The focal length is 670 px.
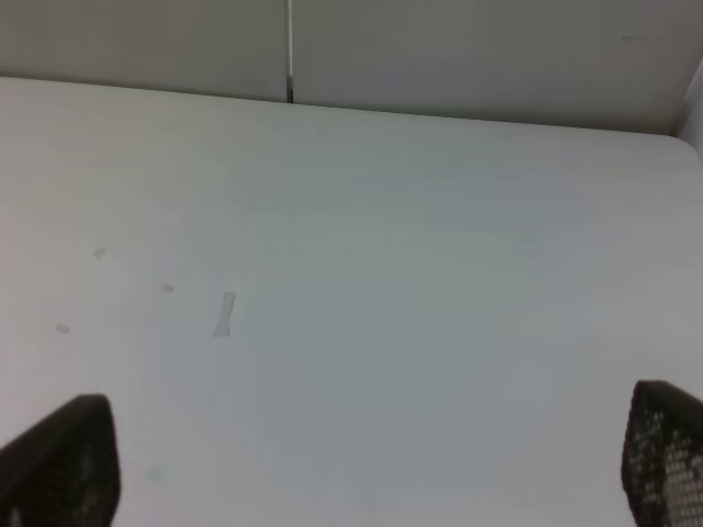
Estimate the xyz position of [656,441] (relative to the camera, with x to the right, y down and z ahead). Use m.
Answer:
(0.045, 0.026, 0.099)

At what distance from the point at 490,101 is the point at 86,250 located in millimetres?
413

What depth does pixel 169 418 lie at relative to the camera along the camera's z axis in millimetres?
422

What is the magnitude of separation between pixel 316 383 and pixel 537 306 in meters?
0.183

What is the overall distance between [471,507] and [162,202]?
1.128ft

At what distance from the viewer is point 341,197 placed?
584 millimetres

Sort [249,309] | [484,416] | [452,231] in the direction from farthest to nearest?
1. [452,231]
2. [249,309]
3. [484,416]

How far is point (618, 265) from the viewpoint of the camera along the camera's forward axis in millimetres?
550

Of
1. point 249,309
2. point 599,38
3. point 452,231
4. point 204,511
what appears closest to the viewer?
point 204,511

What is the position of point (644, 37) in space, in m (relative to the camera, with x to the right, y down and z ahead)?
(0.271, -0.212, 0.629)

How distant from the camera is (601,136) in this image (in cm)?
67.9

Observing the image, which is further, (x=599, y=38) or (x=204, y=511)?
(x=599, y=38)

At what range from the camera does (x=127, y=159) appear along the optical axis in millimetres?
598

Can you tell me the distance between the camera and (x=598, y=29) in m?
0.624

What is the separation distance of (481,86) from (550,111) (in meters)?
0.080

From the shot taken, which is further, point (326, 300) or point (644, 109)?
point (644, 109)

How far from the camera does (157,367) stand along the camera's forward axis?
448 mm

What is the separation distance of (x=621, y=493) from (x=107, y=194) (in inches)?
17.51

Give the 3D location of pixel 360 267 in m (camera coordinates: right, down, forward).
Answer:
(0.006, 0.002, 0.526)

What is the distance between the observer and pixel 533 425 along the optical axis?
0.438 m

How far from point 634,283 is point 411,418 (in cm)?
22.9

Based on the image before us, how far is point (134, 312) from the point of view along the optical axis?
47.8cm

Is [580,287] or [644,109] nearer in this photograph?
[580,287]
